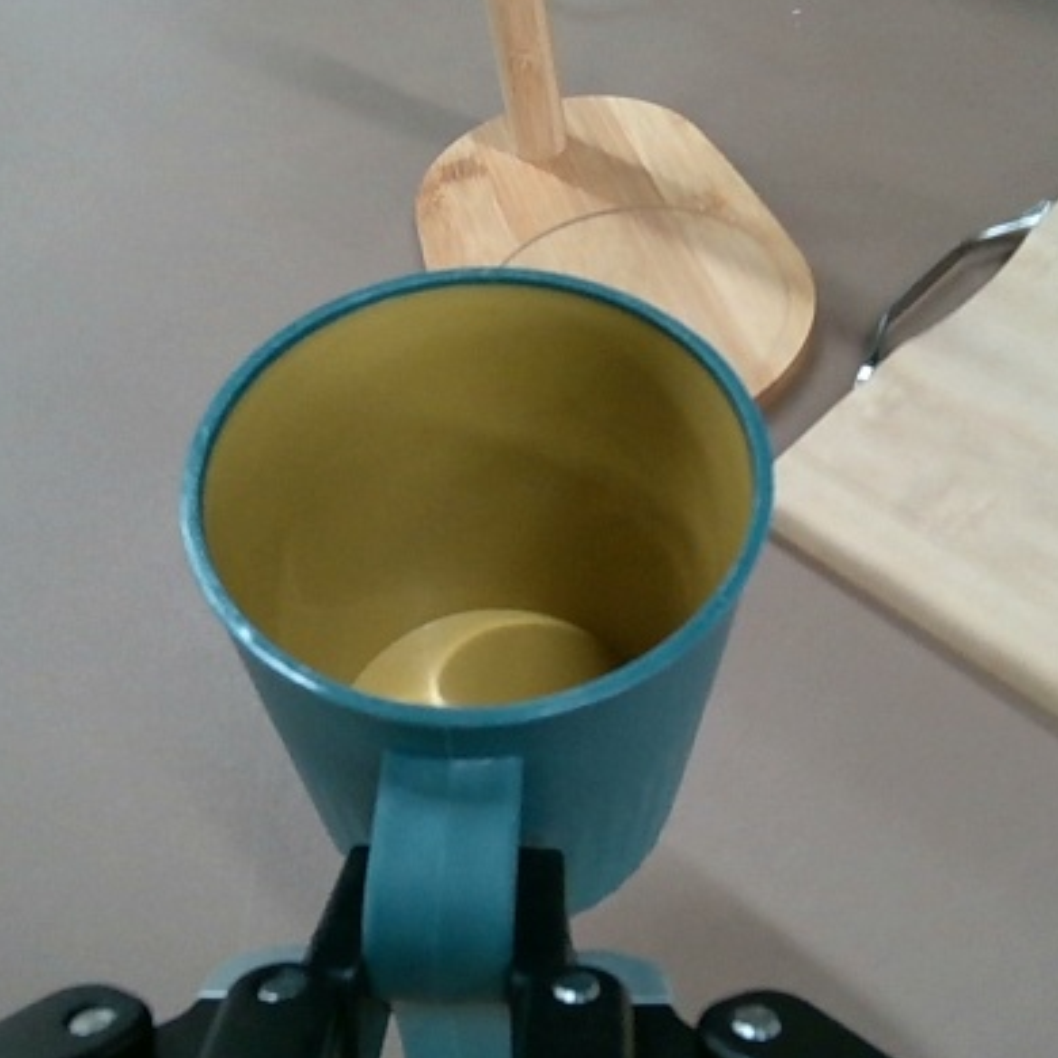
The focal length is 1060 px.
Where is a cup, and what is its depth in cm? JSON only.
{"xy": [476, 495], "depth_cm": 19.8}
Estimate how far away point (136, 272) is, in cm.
48.6
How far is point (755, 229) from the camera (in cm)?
41.0
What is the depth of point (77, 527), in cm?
39.7
